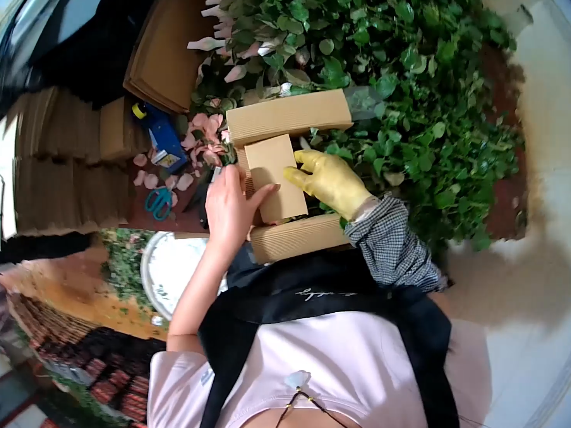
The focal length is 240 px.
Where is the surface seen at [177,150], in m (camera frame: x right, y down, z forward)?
(-0.270, -0.161, 0.538)

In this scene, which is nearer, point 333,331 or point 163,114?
point 333,331

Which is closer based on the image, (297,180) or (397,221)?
(397,221)

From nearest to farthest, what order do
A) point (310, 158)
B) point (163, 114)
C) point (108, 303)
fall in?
point (310, 158), point (163, 114), point (108, 303)

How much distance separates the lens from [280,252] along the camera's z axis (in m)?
0.405

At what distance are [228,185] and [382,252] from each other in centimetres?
25.9

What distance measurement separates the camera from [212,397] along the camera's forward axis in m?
0.172

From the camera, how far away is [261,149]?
39.6 centimetres

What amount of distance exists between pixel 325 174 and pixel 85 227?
0.520 m

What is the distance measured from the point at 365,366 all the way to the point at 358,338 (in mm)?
34

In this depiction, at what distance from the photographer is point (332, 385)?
17.7 centimetres

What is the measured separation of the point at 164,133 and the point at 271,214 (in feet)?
1.235

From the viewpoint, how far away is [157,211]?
0.566 meters

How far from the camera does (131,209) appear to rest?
0.568 metres

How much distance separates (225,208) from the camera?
0.354 metres

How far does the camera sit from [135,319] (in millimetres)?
1443

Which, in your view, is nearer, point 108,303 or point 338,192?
point 338,192

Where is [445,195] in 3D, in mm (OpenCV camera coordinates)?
(366, -44, 454)

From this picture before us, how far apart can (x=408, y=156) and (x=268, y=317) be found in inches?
15.76

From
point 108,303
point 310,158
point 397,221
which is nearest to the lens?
point 397,221

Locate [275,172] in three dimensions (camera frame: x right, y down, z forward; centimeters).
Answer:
(-1.7, -7.0, 39.7)

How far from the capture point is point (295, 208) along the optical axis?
0.400m

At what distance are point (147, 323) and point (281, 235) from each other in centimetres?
168.0
